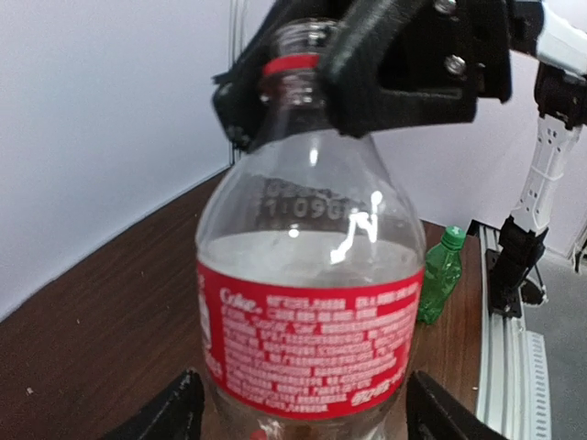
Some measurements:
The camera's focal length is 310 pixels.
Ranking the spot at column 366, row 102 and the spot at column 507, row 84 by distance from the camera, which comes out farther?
spot at column 507, row 84
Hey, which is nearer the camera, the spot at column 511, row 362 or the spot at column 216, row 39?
spot at column 511, row 362
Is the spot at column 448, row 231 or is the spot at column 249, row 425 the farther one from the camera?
spot at column 448, row 231
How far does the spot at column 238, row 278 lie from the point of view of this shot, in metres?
0.058
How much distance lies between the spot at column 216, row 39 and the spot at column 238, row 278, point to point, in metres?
0.828
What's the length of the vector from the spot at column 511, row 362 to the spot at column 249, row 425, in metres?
0.478
